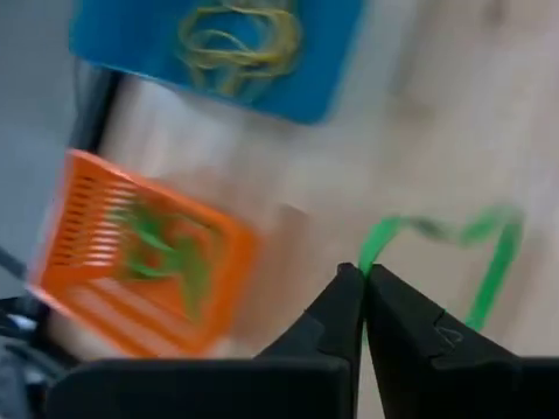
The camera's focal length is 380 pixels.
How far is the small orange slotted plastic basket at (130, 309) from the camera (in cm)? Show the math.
Actual size: about 14.9 cm
Edge pixels: (51, 229), (235, 310)
Size in pixels = sqrt((235 - 51)^2 + (310 - 229)^2) = 201 px
Distance = focal length * actual size / size in pixels = 380 * 14.9 / 201 = 28.2 cm
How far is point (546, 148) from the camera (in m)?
0.222
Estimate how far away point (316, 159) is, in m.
0.269
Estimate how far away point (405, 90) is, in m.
0.250
